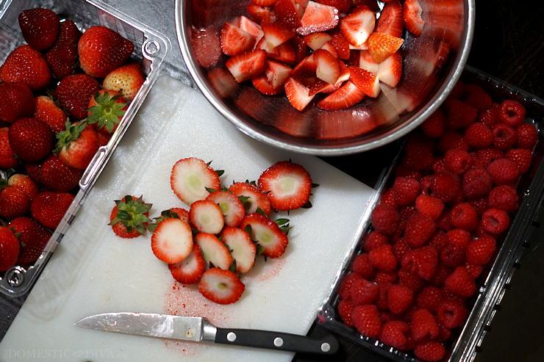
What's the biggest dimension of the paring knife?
20.0 cm
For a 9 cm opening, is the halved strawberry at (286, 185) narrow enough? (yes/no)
Yes
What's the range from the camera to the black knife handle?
50.1 cm
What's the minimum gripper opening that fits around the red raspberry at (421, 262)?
2.3 cm
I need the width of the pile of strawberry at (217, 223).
14.9 cm
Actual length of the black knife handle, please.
9.3 cm
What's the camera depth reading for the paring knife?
49.9 cm
